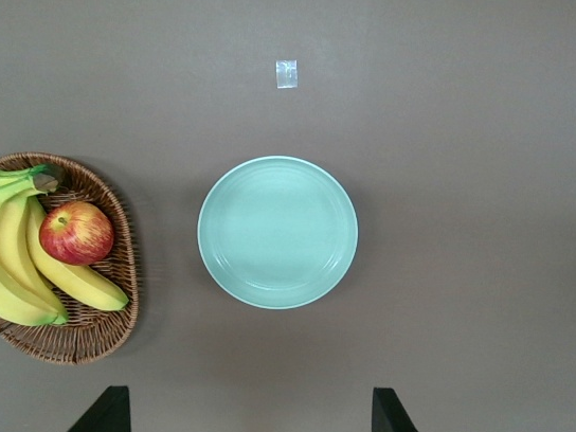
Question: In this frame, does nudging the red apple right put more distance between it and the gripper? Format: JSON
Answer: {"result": false}

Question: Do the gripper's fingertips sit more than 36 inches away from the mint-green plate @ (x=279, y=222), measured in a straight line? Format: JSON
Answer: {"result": false}

